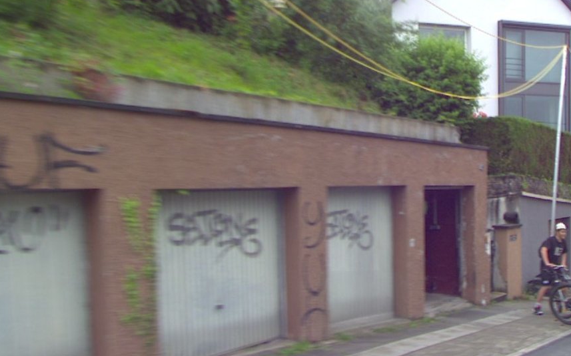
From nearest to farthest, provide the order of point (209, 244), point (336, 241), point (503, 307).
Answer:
1. point (209, 244)
2. point (336, 241)
3. point (503, 307)

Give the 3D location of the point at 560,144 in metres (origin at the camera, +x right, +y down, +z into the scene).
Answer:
(6.75, -0.82, 15.76)

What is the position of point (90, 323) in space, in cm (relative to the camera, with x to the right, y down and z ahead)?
(-189, 138, 656)

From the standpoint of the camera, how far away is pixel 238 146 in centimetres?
775

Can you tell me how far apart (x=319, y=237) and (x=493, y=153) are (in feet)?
29.8

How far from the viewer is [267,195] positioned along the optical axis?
866 centimetres

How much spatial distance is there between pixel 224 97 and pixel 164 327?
9.19ft

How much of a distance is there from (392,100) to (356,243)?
8.68 metres

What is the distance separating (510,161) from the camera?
16294mm

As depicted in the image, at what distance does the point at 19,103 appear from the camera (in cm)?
586

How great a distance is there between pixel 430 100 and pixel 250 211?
9.70 metres

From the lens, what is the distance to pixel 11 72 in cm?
627

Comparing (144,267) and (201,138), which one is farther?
(201,138)

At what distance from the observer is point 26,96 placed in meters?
5.84

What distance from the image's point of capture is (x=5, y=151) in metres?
5.74

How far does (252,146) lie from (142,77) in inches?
56.1

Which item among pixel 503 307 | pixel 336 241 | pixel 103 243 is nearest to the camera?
pixel 103 243

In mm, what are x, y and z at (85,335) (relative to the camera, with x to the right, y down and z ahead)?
(-1927, 1481, 6538)

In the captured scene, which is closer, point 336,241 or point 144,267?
point 144,267

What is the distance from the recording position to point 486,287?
13.4m

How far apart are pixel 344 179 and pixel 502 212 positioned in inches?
311

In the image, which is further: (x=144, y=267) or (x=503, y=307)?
(x=503, y=307)

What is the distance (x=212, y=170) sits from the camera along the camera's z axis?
7.44 meters
